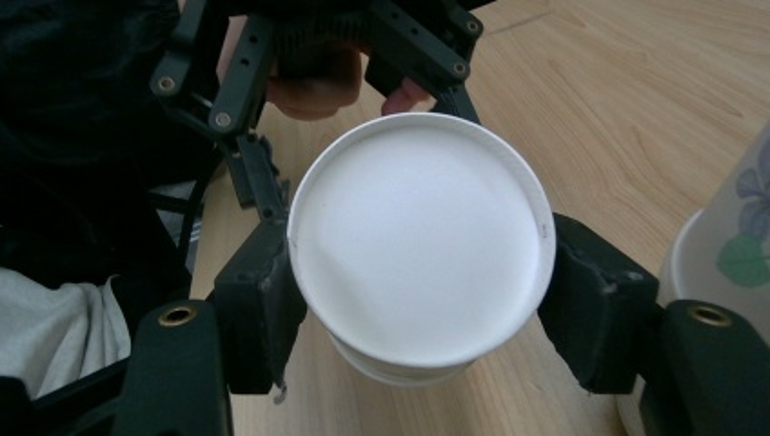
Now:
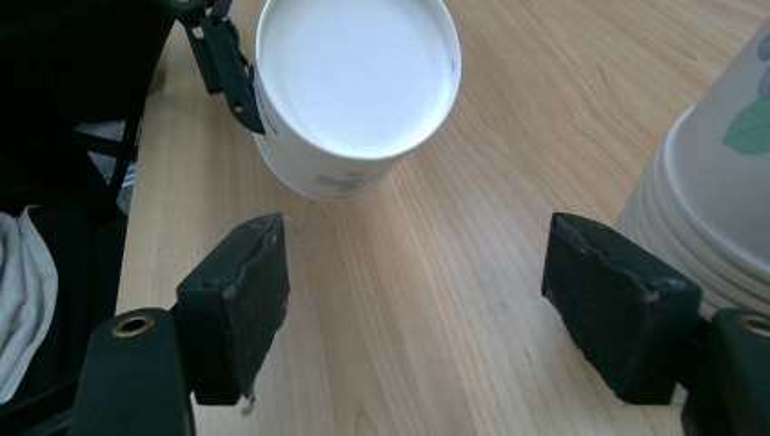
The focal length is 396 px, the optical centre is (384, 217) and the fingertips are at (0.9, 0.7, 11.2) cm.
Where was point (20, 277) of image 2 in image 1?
[101, 346]
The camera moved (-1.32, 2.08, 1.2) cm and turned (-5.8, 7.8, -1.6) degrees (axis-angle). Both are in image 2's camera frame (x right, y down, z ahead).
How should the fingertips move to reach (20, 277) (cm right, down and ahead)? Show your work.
In image 1: (101, 346)
Lens distortion: small
Corrected for the turn = (101, 346) rotated by (5.8, -7.8, 1.6) degrees = (17, 306)
Shift in y = 306 - 277 = 29 px
Pixels from centre = 306 - 217 = 89 px
Depth = (focal length × move down - pixels from centre × move ahead) / shift = (396 × 2.08 - 89 × 1.2) / 29 = (823.68 - 106.8) / 29 = 716.88 / 29 = 24.7 cm
Right of the camera ≈ -22.9 cm
Down from the camera ≈ 3.7 cm
Offset = (right, down, depth) - fingertips = (-22.9, 3.7, 24.7) - (0.9, 0.7, 11.2) = (-23.8, 3.0, 13.5) cm
Between the fingers? no
